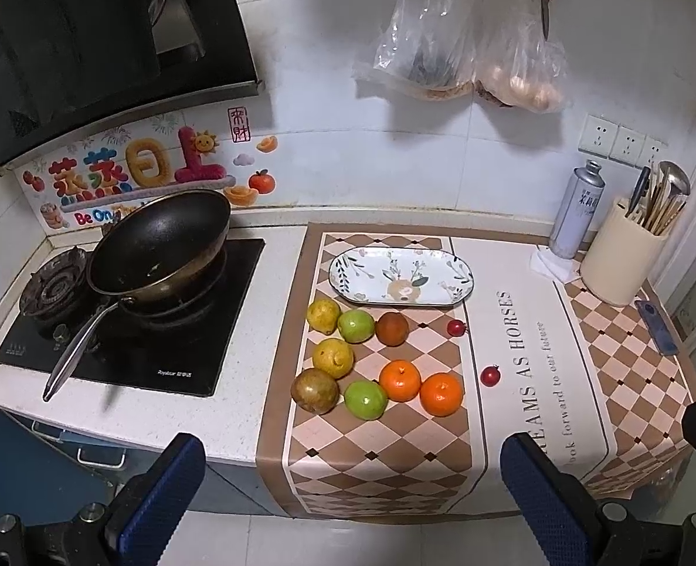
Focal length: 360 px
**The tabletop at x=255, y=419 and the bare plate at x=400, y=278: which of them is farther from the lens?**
the bare plate

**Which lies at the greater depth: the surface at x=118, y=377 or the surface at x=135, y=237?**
the surface at x=135, y=237

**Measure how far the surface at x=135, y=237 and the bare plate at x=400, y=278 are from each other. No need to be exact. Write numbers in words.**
twenty-three inches

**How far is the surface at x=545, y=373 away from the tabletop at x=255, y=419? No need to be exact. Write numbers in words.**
nineteen inches

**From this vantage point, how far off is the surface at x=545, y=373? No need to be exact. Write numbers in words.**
twenty-one inches

